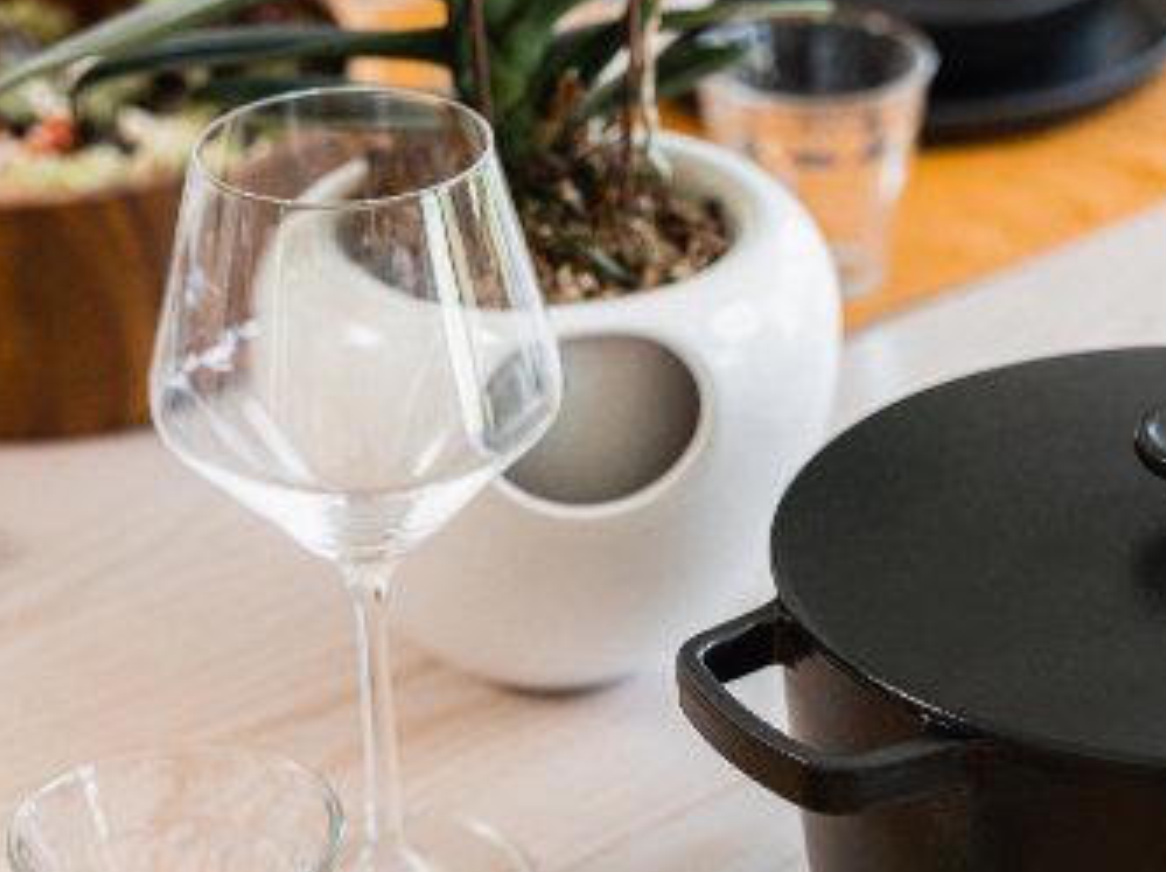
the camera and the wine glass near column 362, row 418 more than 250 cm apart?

No.

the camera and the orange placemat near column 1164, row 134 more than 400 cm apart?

No.

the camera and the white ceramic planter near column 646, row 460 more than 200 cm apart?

No.

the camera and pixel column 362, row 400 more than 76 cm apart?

Yes.

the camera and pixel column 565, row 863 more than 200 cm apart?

No.

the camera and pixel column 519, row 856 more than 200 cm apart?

No.

